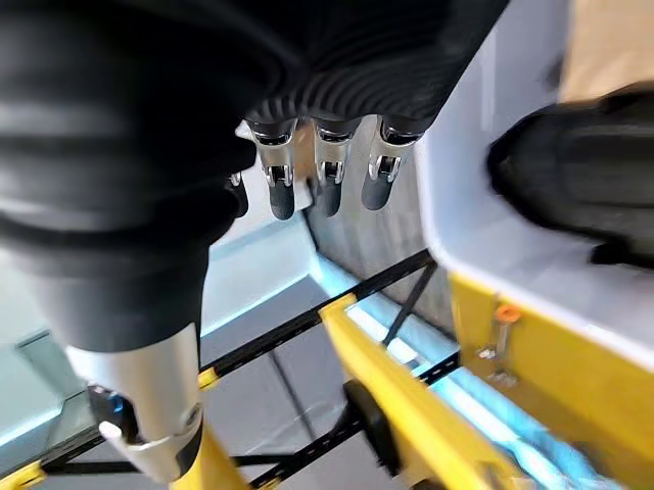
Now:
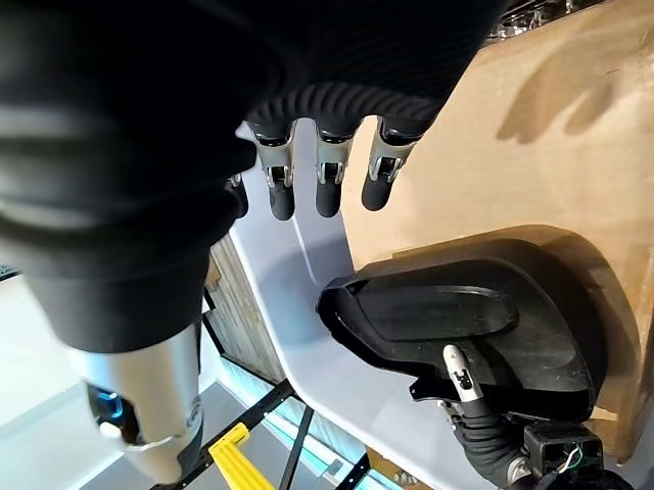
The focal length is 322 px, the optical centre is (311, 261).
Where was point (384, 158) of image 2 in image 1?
on the gripper
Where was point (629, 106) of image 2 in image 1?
out of view
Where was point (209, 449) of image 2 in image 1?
[323, 314]
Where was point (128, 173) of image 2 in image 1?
on the gripper
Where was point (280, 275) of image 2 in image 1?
[447, 134]
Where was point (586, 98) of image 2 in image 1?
out of view
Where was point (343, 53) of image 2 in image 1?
on the gripper
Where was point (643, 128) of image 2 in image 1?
out of view
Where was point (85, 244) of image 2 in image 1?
on the gripper
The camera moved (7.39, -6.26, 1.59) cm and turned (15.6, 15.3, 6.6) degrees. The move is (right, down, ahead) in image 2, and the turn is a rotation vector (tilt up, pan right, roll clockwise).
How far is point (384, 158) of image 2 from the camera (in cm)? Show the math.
In image 1: it moves with the camera, so can't triangulate
Depth ≈ 13.9 cm
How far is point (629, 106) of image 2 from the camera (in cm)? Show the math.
In image 1: out of view, so can't triangulate
Depth ≈ 16.5 cm
